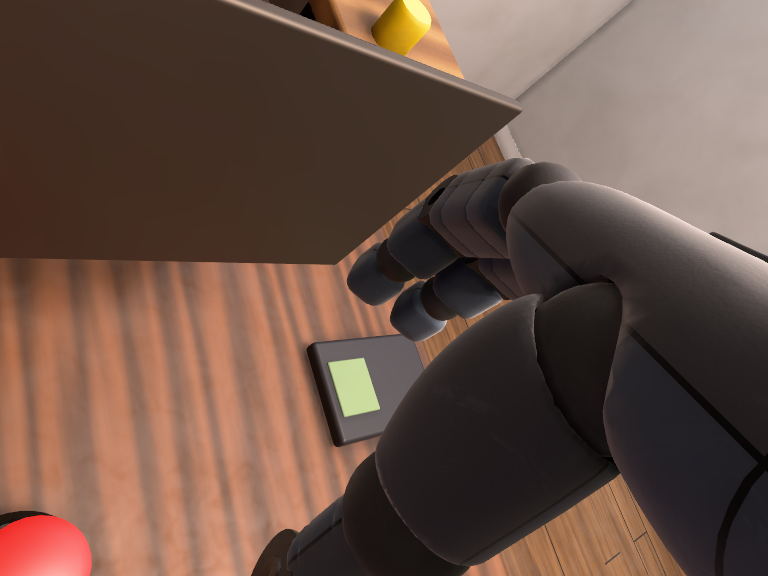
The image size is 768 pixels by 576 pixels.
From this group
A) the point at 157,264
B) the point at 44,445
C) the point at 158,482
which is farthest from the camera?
the point at 157,264

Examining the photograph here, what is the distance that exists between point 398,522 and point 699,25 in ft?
9.66

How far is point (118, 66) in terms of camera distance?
0.811 ft

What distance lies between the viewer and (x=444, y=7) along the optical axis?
229.6cm

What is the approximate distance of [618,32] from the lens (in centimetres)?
268.0

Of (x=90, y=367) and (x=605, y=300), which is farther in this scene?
(x=90, y=367)

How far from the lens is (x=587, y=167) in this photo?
2798 mm

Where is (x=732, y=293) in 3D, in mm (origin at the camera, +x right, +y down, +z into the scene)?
(37, 1, 60)

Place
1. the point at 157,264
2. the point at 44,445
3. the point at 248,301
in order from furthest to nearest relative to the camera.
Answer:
the point at 248,301 > the point at 157,264 > the point at 44,445

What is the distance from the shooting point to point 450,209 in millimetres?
136

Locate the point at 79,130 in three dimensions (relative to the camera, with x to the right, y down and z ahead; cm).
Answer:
(-14.7, -7.6, 27.5)

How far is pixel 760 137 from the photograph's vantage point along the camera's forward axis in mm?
2275

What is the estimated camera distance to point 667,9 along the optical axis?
252.2 centimetres

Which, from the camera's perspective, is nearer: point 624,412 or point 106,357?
point 624,412

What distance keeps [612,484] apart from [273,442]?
215.4cm

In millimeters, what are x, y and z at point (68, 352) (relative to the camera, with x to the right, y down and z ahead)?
(-298, 61, 536)

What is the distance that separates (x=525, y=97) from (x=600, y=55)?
428 mm

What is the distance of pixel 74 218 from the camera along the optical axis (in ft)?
1.11

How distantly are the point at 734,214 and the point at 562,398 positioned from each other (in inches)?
106.39

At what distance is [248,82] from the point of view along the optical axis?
0.28m

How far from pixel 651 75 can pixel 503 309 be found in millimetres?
2931

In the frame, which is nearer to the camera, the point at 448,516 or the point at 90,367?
the point at 448,516

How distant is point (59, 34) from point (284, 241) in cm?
24.5
